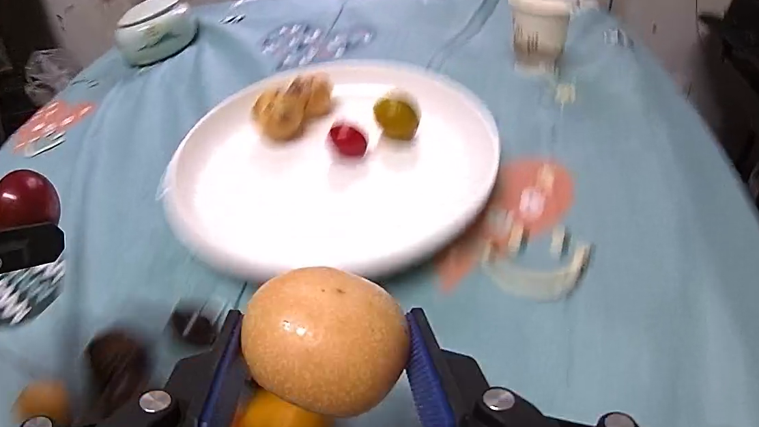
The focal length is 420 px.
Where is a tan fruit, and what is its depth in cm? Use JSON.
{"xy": [325, 339], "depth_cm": 9.8}
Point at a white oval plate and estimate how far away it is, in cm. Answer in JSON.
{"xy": [256, 207], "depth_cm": 31.5}
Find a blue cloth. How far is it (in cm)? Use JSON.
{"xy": [677, 330], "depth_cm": 18.2}
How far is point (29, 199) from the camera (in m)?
0.152
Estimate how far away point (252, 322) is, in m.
0.107
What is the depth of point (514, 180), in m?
0.299
